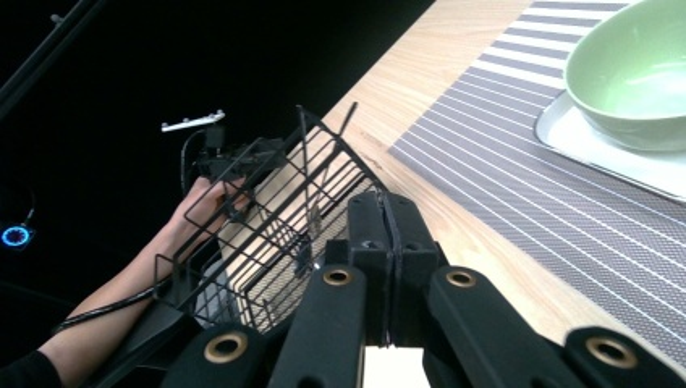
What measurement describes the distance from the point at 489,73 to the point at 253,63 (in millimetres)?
826

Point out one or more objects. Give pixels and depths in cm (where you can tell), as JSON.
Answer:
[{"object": "bowl", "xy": [639, 73], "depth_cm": 28.1}, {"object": "basket", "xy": [267, 225]}]

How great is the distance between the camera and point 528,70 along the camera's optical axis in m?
0.386

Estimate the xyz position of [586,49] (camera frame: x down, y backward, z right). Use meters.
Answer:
(-0.113, -0.273, 0.191)

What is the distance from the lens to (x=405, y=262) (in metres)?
0.077

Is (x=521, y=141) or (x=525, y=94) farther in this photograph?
(x=525, y=94)

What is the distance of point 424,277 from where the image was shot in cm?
7.8

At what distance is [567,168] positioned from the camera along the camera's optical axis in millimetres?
298

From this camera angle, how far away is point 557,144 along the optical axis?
0.311 metres

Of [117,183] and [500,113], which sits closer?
[500,113]

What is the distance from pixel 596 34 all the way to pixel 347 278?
313mm

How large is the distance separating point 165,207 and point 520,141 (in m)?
1.182

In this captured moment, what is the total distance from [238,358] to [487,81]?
0.434 meters

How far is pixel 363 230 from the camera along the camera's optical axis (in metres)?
0.088

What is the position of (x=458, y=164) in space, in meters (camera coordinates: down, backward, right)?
(-0.031, -0.371, 0.123)

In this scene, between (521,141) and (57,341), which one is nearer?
(521,141)

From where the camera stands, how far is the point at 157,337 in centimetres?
46.7

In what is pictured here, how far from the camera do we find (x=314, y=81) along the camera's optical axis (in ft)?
3.854
